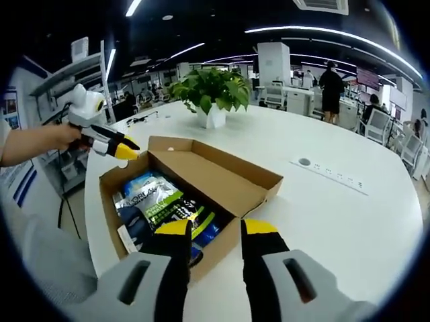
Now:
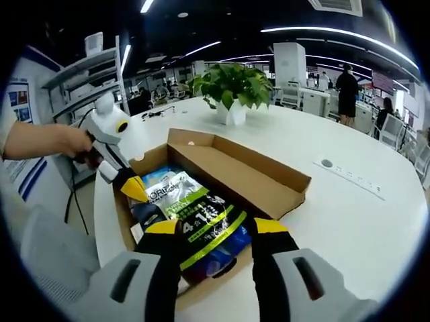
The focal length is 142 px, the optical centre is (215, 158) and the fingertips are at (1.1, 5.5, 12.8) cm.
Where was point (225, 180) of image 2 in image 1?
[197, 183]
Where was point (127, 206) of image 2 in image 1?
[114, 209]
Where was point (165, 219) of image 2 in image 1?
[146, 220]
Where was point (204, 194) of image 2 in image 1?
[178, 197]
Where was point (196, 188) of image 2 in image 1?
[172, 192]
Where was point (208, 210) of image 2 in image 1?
[182, 212]
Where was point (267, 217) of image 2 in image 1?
[232, 215]
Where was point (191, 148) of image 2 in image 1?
[171, 154]
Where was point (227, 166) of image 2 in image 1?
[202, 169]
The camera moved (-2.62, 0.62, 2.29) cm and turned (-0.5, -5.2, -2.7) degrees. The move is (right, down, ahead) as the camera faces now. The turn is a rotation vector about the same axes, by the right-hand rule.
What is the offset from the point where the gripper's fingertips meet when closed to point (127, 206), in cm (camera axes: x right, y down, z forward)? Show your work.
Match in image 1: (114, 209)
Lens distortion: too large to triangulate
Estimated depth ≈ 22.2 cm
Right of the camera ≈ -16.8 cm
Down from the camera ≈ 9.1 cm
From the fingertips = (right, down, depth) − fingertips = (-16.8, 9.1, 22.2) − (1.1, 5.5, 12.8) = (-17.9, 3.6, 9.4) cm
Would closing now pinch that exact spot? no
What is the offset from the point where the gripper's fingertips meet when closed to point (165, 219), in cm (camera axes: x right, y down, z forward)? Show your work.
Match in image 1: (146, 220)
Lens distortion: too large to triangulate
Estimated depth ≈ 17.3 cm
Right of the camera ≈ -6.8 cm
Down from the camera ≈ 8.3 cm
From the fingertips = (right, down, depth) − fingertips = (-6.8, 8.3, 17.3) − (1.1, 5.5, 12.8) = (-7.9, 2.8, 4.5) cm
Would closing now pinch that exact spot? no
